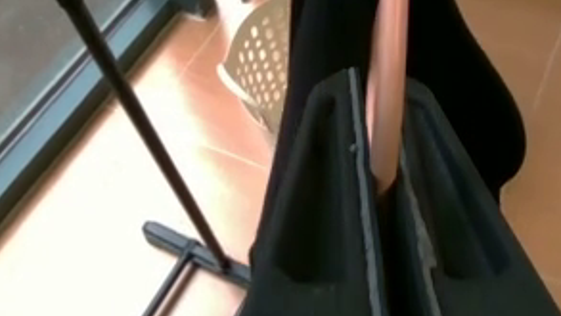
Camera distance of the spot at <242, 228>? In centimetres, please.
Approx. 128.5 centimetres
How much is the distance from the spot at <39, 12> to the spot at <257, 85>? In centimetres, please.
Approx. 53.9 centimetres
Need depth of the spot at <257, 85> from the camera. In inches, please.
Approx. 49.0 inches
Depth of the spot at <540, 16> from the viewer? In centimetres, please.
Approx. 145.6 centimetres
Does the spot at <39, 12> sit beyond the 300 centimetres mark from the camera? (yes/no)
No
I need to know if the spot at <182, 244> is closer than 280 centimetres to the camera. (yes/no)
Yes
